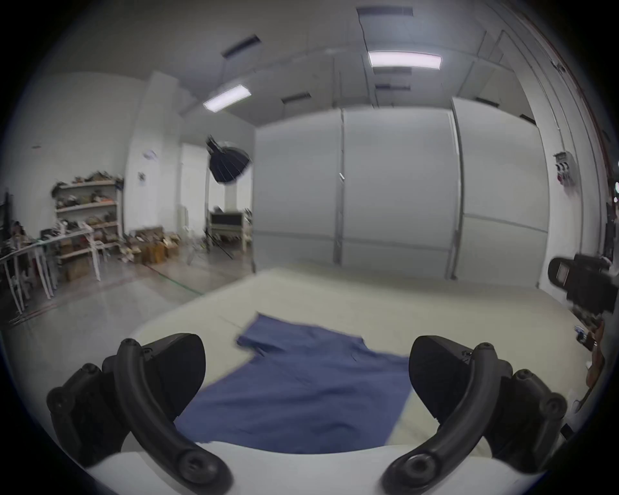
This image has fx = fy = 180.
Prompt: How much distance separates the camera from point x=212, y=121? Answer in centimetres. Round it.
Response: around 554 cm

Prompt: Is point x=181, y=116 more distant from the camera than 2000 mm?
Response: yes

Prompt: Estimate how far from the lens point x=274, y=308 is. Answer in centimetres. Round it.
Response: around 65 cm

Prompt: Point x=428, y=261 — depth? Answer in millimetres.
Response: around 1316 mm

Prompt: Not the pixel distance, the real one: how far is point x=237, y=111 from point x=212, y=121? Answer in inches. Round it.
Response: around 54 in

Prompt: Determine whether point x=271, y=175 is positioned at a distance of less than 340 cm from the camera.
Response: yes

